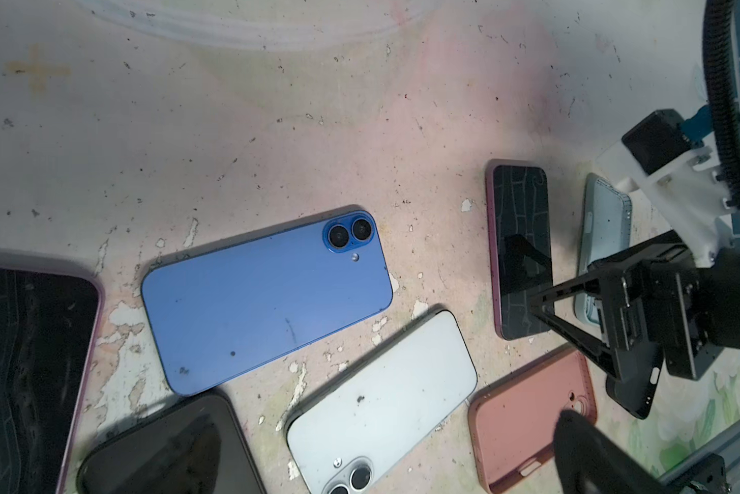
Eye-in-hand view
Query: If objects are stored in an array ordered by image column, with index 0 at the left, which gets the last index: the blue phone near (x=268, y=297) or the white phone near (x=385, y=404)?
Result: The white phone.
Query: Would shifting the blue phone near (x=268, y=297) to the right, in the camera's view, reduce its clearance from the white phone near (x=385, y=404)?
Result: Yes.
